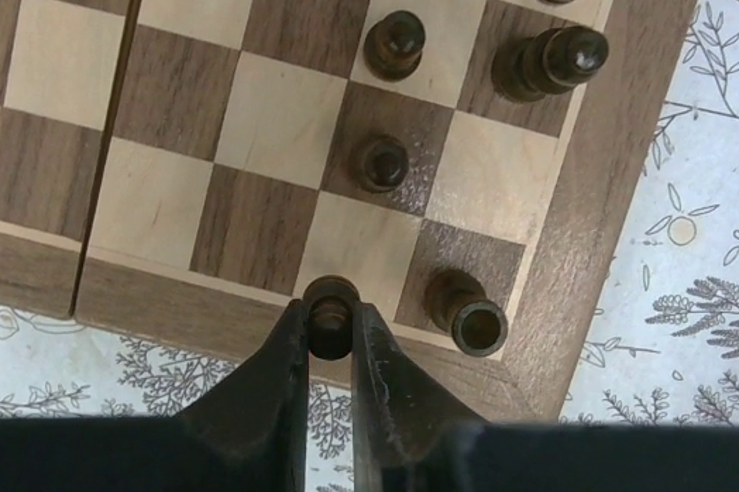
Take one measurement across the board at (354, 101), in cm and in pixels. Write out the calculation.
True size ≈ 14.2 cm
Endpoints: (130, 52), (641, 165)
Size in the image = √((641 − 130)² + (165 − 52)²) = 523 px
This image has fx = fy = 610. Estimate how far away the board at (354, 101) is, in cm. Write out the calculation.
Distance = focal length × true size / size in the image = 610 × 14.2 / 523 = 16.6 cm
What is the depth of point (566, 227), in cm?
17.0
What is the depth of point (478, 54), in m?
0.163
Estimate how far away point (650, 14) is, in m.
0.162
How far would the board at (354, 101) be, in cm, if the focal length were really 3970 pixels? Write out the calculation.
Distance = focal length × true size / size in the image = 3970 × 14.2 / 523 = 107.8 cm
